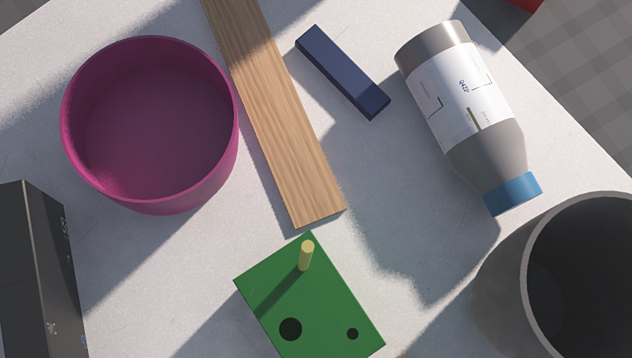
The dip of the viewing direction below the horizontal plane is 76 degrees.
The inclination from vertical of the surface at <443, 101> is 48 degrees.
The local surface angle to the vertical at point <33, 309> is 90 degrees.
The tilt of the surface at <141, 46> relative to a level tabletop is 89 degrees.
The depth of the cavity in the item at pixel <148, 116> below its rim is 3.9 centimeters.
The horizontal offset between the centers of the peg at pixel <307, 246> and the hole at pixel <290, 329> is 3.1 centimeters.
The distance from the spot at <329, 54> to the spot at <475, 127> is 9.8 centimeters.
